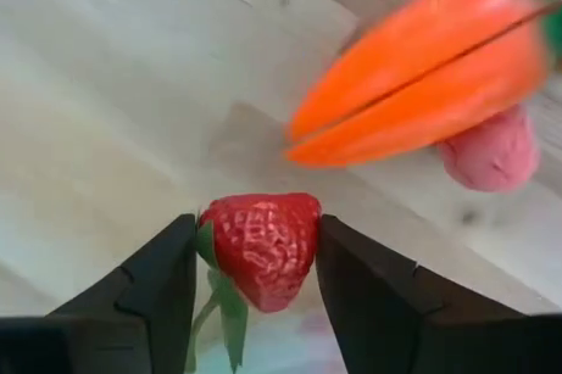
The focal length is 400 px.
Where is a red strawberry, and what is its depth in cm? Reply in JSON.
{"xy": [266, 224], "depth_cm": 9.6}
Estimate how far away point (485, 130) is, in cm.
10.4
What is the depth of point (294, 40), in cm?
12.8
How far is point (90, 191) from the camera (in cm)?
16.2
